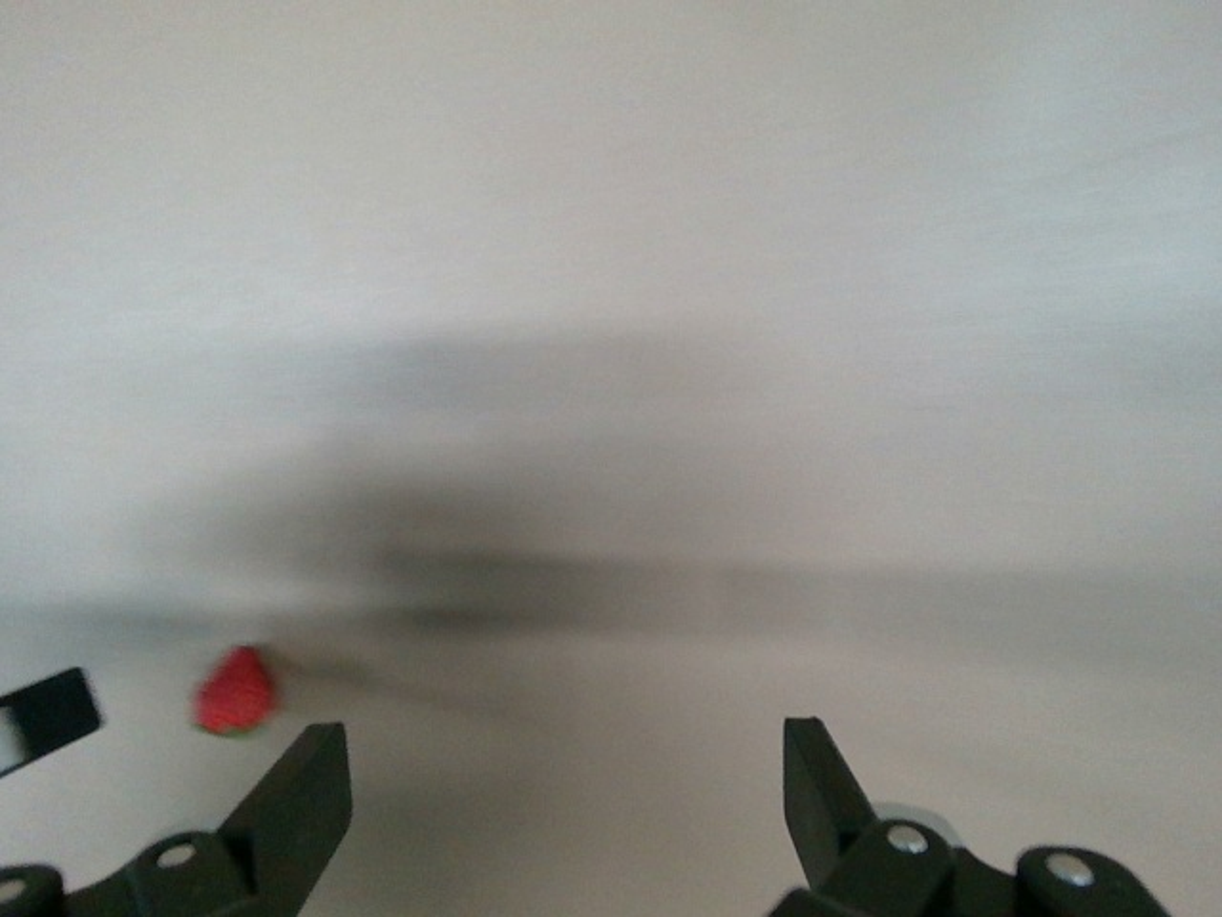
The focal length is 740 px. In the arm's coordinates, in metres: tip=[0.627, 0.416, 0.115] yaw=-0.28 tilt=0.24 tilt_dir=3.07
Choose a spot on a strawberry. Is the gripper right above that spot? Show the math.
Strawberry: pixel (235, 698)
Where the gripper would land: (658, 569)
Offset right in the image ≈ -0.166 m
Offset up in the image ≈ -0.054 m
Image right, in the arm's axes = (cos(yaw), sin(yaw)) = (cos(-0.28), sin(-0.28)) = (0.961, -0.276)
Image up, in the arm's axes = (-sin(yaw), cos(yaw)) = (0.276, 0.961)
Move = offset right × image right + offset up × image up = -0.166 × (0.961, -0.276) + (-0.054) × (0.276, 0.961) = (-0.174, -0.006) m
Goal = tip + move = (0.627, 0.416) + (-0.174, -0.006) = (0.453, 0.410) m
Distance to move = √((-0.174)² + (-0.006)²) = 0.174 m
Lined up (within 0.02 m)? 0.174 ≥ 0.02, so no
